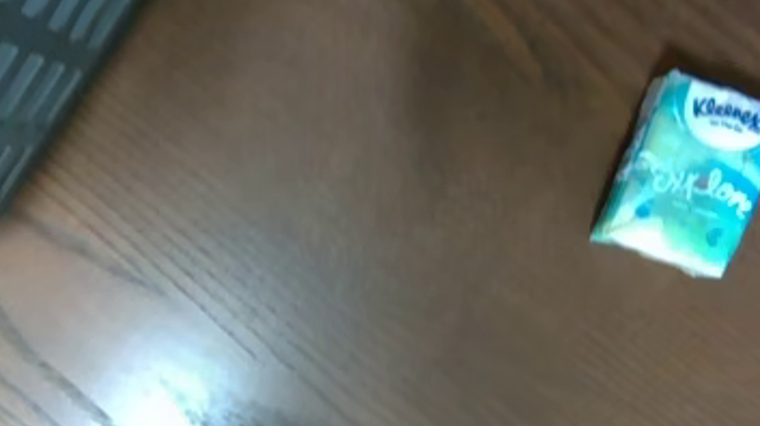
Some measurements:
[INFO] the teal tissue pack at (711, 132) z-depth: 28.0 cm
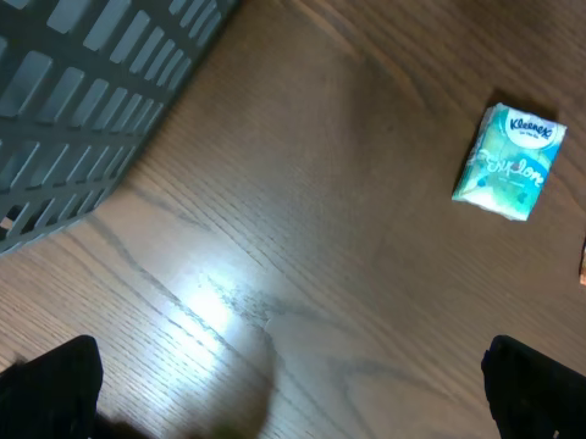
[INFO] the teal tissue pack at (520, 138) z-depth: 28.0 cm
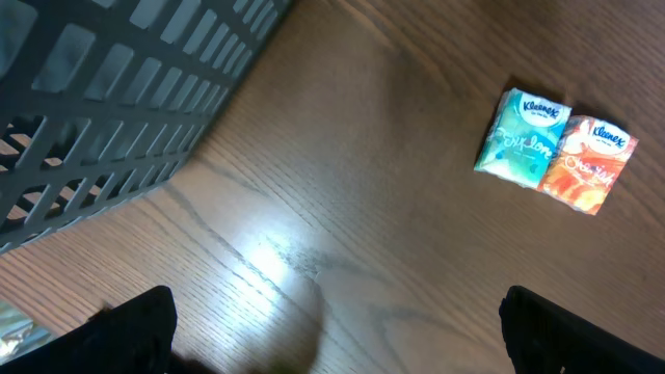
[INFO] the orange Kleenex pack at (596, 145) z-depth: 27.8 cm
